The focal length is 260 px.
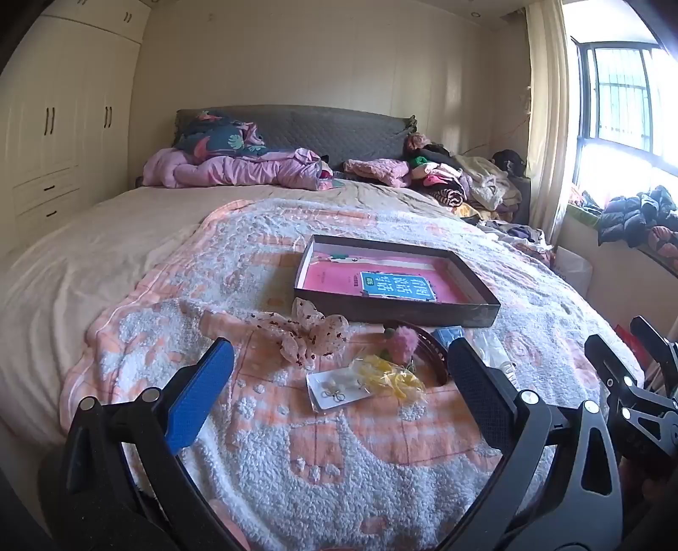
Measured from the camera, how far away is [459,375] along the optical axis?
9.0 centimetres

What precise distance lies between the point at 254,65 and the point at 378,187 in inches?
66.56

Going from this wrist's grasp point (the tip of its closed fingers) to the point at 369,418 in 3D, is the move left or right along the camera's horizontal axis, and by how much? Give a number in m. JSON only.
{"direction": "right", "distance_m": 0.029}

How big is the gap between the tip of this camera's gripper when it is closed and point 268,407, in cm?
13.0

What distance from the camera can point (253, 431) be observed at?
0.592 feet

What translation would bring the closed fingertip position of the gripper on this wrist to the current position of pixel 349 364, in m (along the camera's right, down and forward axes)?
(0.011, 0.056, 0.109)

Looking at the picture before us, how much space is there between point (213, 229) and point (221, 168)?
0.883 metres

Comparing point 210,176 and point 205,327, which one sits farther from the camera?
point 210,176

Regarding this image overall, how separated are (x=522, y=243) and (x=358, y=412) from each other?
150.0 centimetres

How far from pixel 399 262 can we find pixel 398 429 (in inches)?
14.57

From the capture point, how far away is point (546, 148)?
1.308 metres

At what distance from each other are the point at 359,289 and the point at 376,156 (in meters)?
1.924

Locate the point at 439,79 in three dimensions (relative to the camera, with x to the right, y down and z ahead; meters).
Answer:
(0.999, -1.884, 1.937)

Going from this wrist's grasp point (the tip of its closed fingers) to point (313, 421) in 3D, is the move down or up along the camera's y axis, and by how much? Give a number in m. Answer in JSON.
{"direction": "down", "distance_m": 0.098}

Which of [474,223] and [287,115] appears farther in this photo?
[287,115]

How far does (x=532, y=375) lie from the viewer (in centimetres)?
25.1

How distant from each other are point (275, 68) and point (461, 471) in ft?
8.821

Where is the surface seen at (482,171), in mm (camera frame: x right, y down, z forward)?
(1099, -747, 1676)

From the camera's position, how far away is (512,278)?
525mm

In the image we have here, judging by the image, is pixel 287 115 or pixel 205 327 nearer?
pixel 205 327

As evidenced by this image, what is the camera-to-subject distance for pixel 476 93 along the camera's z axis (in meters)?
1.985

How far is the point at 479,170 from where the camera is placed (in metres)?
1.709

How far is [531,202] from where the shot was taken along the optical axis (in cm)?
157.4

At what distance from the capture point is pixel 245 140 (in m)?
1.439

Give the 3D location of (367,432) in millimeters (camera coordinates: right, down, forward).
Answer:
(25, 142, 195)

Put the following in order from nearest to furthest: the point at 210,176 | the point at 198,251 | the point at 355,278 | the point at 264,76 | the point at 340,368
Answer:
the point at 340,368 < the point at 355,278 < the point at 198,251 < the point at 210,176 < the point at 264,76

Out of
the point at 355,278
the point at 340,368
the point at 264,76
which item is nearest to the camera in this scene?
the point at 340,368
